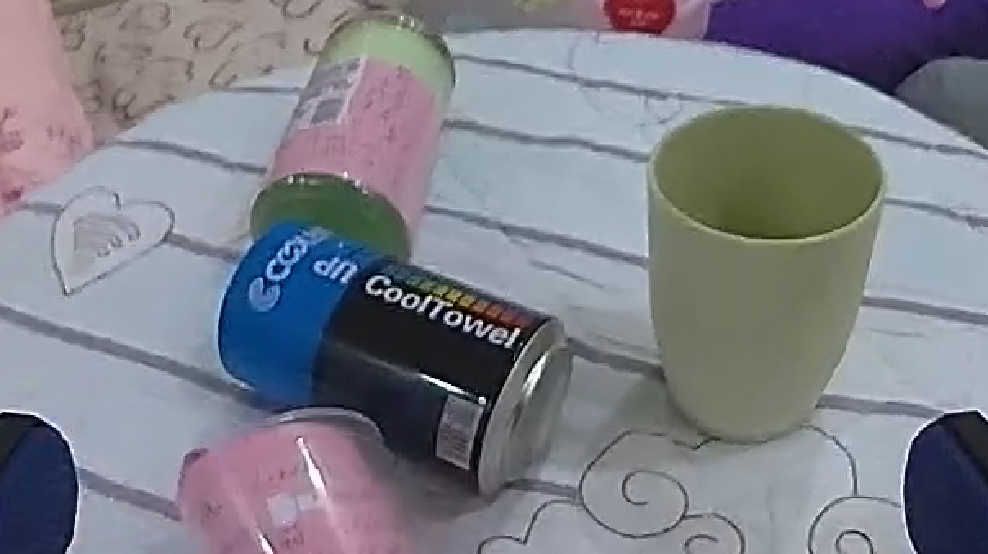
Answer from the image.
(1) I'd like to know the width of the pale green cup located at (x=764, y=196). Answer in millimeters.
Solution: 69 mm
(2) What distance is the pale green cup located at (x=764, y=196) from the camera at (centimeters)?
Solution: 35.2 cm
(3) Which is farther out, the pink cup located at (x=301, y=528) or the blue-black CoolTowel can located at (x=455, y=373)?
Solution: the blue-black CoolTowel can
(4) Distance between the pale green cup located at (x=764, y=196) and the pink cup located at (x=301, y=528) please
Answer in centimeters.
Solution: 19.7 cm
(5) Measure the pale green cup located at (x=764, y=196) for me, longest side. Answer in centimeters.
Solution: 11.5 cm
